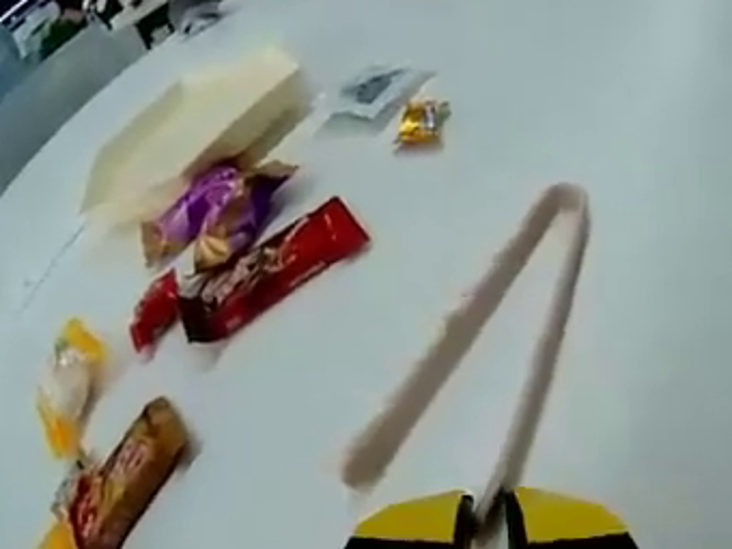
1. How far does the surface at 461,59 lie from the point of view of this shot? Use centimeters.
30 cm
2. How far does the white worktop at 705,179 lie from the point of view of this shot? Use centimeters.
16 cm
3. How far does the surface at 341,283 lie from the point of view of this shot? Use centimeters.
20 cm
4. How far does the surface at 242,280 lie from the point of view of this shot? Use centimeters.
20 cm
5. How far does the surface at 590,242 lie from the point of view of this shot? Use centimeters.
16 cm
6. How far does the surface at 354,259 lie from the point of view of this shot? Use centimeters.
20 cm
